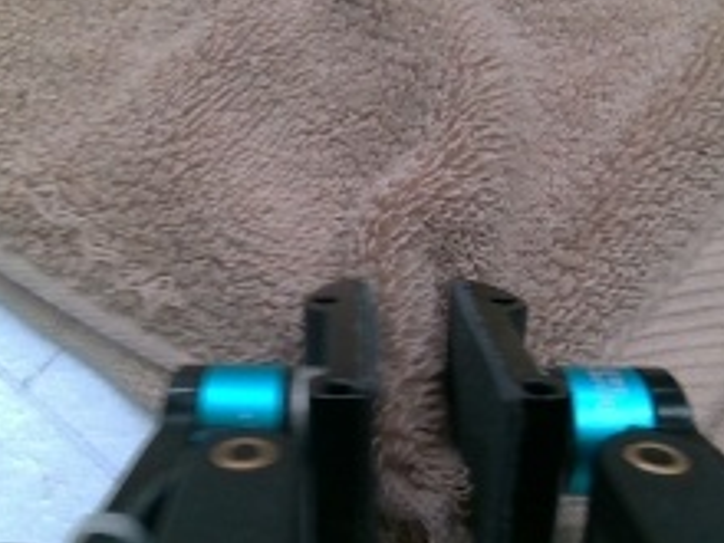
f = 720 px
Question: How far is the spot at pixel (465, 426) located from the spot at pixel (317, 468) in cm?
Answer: 2.2 centimeters

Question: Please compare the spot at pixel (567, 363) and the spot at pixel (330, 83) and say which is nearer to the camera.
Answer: The spot at pixel (567, 363)

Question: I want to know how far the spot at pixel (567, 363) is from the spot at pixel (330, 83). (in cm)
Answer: 7.1 centimeters

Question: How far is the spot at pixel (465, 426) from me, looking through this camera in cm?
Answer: 8.8 centimeters

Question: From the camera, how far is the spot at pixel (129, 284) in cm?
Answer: 10.5 centimeters

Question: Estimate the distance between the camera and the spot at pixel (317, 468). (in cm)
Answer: 7.5 centimeters

